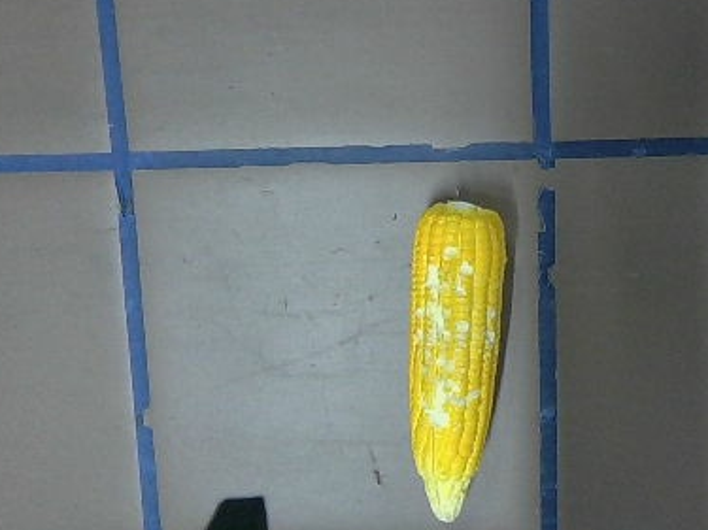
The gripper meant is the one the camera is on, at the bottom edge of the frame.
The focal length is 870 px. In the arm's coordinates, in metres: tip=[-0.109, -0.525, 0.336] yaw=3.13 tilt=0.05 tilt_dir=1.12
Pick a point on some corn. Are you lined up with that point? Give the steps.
Corn: at (461, 236)
Going straight down, the gripper lands at: (496, 222)
Gap right in the picture ≈ -0.018 m
Gap up in the picture ≈ -0.005 m
Picture right, in the arm's axes = (cos(yaw), sin(yaw)) = (cos(3.13), sin(3.13)) = (-1.000, 0.012)
Picture up, in the arm's axes = (-sin(yaw), cos(yaw)) = (-0.012, -1.000)
Move = gap right * picture right + gap up * picture up = -0.018 * (-1.000, 0.012) + (-0.005) * (-0.012, -1.000) = (0.018, 0.005) m
Goal = tip + move = (-0.109, -0.525) + (0.018, 0.005) = (-0.091, -0.520) m
Length of the move = sqrt(0.018^2 + 0.005^2) = 0.019 m
Lined up (within 0.02 m)? 0.019 < 0.02, so yes
